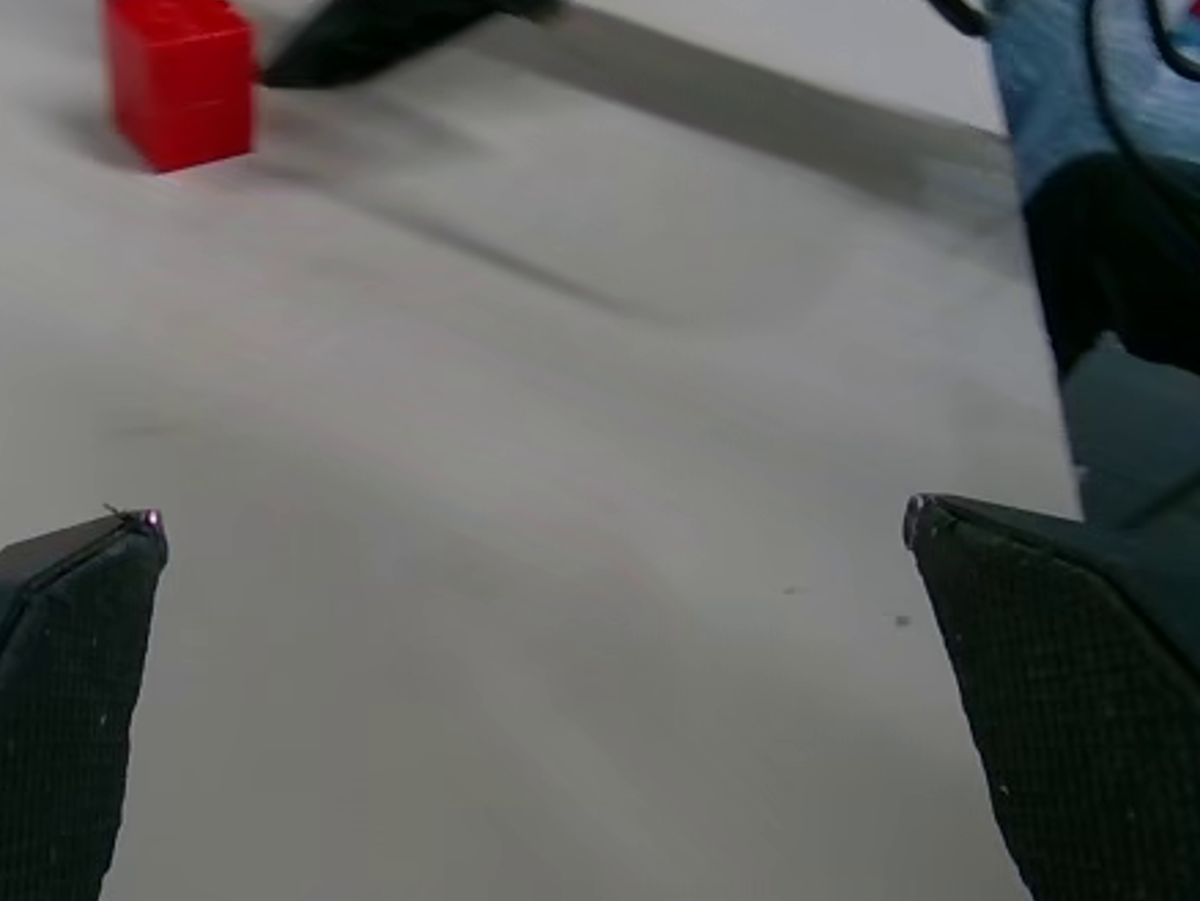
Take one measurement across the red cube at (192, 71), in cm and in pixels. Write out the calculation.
True size ≈ 4.0 cm
Opposite edges: (109, 81), (254, 65)
Size in the image = sqrt((254 - 109)^2 + (81 - 65)^2) = 146 px
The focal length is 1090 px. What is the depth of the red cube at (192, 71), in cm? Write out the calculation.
Distance from the camera = focal length * true size / size in the image = 1090 * 4.0 / 146 = 29.9 cm
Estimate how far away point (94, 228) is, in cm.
27.8
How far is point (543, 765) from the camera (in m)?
0.183
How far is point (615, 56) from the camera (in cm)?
37.8
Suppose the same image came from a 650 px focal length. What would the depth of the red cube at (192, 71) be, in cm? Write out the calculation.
Distance from the camera = focal length * true size / size in the image = 650 * 4.0 / 146 = 17.8 cm
